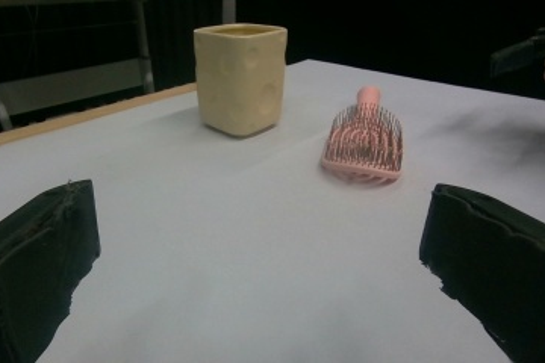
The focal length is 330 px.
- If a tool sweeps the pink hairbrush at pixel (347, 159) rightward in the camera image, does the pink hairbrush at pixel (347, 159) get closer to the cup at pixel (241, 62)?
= no
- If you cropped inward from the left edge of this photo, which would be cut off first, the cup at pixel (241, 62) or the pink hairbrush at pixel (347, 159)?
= the cup
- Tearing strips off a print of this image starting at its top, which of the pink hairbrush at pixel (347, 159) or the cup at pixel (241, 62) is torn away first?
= the cup
